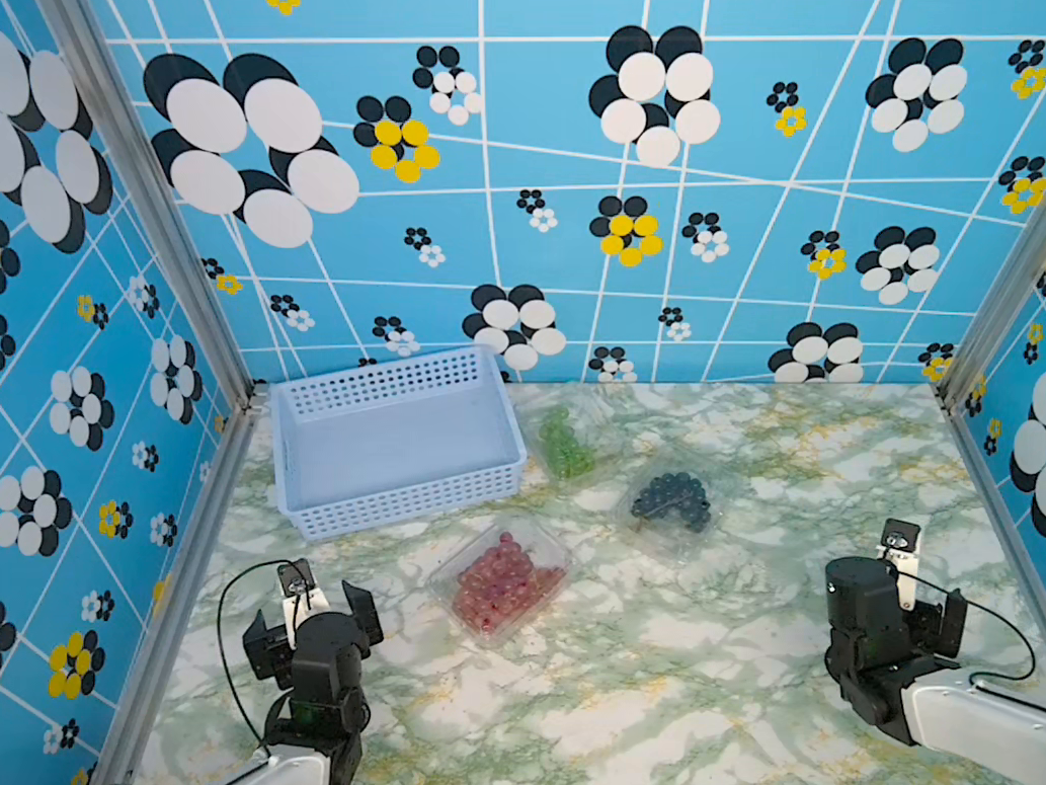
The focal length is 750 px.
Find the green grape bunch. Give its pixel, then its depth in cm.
(563, 449), 112.4 cm
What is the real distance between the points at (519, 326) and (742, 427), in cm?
38.9
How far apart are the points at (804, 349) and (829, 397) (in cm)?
9.0
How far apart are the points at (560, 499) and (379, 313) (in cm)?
40.9
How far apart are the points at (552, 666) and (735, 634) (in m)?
0.24
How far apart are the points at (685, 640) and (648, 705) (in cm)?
10.6
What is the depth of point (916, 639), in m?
0.80
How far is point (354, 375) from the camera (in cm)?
115.4
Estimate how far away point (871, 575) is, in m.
0.72
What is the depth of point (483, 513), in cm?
108.0
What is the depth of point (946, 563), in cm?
102.0
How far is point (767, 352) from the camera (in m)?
1.23
